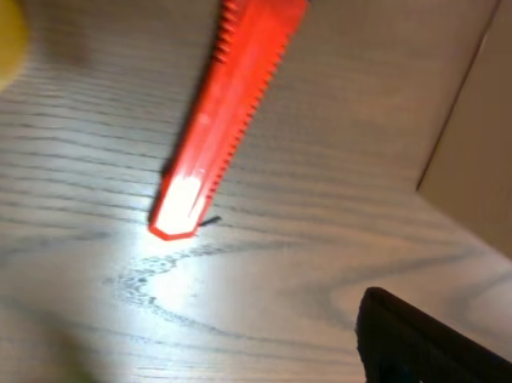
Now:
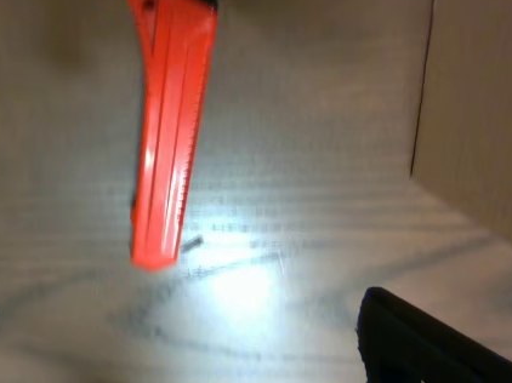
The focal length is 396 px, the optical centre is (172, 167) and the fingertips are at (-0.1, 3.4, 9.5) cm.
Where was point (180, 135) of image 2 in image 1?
[237, 114]
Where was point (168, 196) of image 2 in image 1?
[206, 171]
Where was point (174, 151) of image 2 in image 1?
[227, 129]
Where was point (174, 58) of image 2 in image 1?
[257, 35]
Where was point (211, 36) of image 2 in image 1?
[296, 23]
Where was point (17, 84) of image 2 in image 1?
[76, 20]
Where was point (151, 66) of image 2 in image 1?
[232, 36]
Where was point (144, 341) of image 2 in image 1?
[135, 308]
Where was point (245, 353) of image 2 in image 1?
[228, 332]
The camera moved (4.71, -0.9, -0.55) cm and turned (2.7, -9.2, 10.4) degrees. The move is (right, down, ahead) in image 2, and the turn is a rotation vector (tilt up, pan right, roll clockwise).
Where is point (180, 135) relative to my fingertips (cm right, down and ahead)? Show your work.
In image 1: (237, 114)
Lens distortion: small
Without the rotation = (237, 114) rotated by (-2.7, 9.2, -10.4) degrees = (294, 114)
Parallax in x = 294 − 180 = 114 px
Pixels from centre = 294 − 172 = 122 px
Depth = (focal length × move right − pixels from centre × move ahead) ÷ parallax = (396 × 4.71 − 122 × (-0.55)) ÷ 114 = (1865.16 − (-67.1)) ÷ 114 = 1932.26 ÷ 114 = 16.9 cm
Right of the camera = (x − centre x) × depth ÷ focal length = (180 − 172) × 16.9 ÷ 396 = 0.3 cm
Down from the camera = (y − centre y) × depth ÷ focal length = (135 − 167) × 16.9 ÷ 396 = -1.4 cm
Offset = (right, down, depth) − fingertips = (0.3, -1.4, 16.9) − (-0.1, 3.4, 9.5) = (0.4, -4.8, 7.4) cm
If I closed now, would that point be between the fingertips? no
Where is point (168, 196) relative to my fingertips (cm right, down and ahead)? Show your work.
In image 1: (206, 171)
Lens distortion: small
Without the rotation = (206, 171) rotated by (-2.7, 9.2, -10.4) degrees = (273, 178)
Parallax in x = 273 − 168 = 105 px
Pixels from centre = 273 − 172 = 101 px
Depth = (focal length × move right − pixels from centre × move ahead) ÷ parallax = (396 × 4.71 − 101 × (-0.55)) ÷ 105 = (1865.16 − (-55.55)) ÷ 105 = 1920.71 ÷ 105 = 18.3 cm
Right of the camera = (x − centre x) × depth ÷ focal length = (168 − 172) × 18.3 ÷ 396 = -0.2 cm
Down from the camera = (y − centre y) × depth ÷ focal length = (196 − 167) × 18.3 ÷ 396 = 1.3 cm
Offset = (right, down, depth) − fingertips = (-0.2, 1.3, 18.3) − (-0.1, 3.4, 9.5) = (-0.1, -2.1, 8.8) cm
If I closed now, would that point be between the fingertips? no
